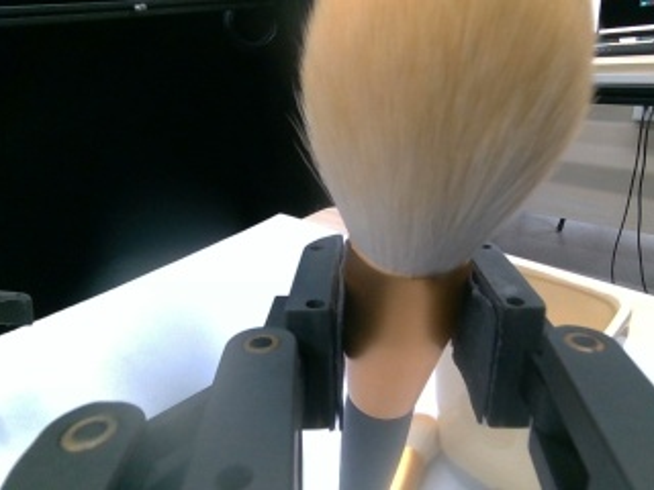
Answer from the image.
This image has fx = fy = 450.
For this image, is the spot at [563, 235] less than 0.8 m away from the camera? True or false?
False.
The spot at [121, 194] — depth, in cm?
Approx. 128.3 cm.
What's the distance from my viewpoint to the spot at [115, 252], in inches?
Approx. 51.8 in.
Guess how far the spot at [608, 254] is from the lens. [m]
Approx. 1.565 m.
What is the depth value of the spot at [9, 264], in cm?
Approx. 113.5 cm.
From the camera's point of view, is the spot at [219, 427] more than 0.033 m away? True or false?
True.
